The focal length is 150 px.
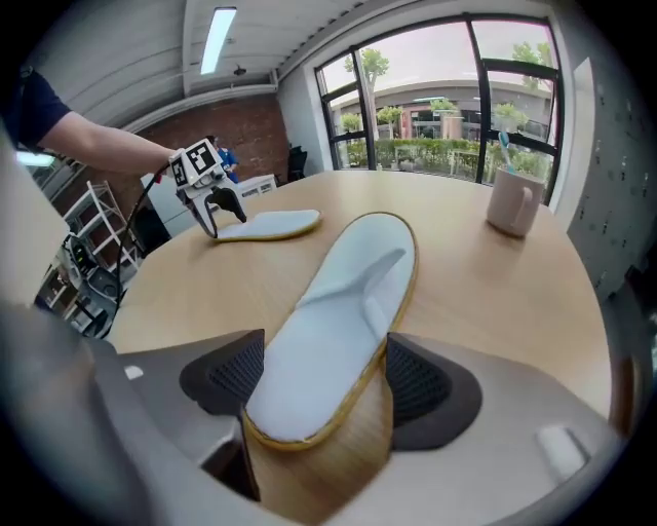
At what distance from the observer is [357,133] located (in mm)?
2156

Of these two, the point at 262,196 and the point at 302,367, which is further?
the point at 262,196

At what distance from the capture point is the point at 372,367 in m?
0.088

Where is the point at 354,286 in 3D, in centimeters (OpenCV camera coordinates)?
(2.2, 2.2, 11.7)

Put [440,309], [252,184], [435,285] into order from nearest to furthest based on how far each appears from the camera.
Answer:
[440,309]
[435,285]
[252,184]

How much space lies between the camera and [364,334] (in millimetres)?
98

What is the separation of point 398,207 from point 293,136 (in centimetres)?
378.4

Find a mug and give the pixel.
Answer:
[514,200]

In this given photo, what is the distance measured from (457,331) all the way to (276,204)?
0.490m

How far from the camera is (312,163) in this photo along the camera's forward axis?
118.01 inches

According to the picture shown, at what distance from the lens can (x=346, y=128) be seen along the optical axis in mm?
2277

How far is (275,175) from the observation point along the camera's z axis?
10.726 feet

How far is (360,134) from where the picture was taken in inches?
83.84

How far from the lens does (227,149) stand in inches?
94.25

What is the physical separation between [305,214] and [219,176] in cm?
21.2

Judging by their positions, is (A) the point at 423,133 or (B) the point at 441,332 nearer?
(B) the point at 441,332

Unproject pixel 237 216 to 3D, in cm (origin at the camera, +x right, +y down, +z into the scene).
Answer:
(-22.1, -10.1, 34.6)

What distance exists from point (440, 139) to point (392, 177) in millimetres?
1993
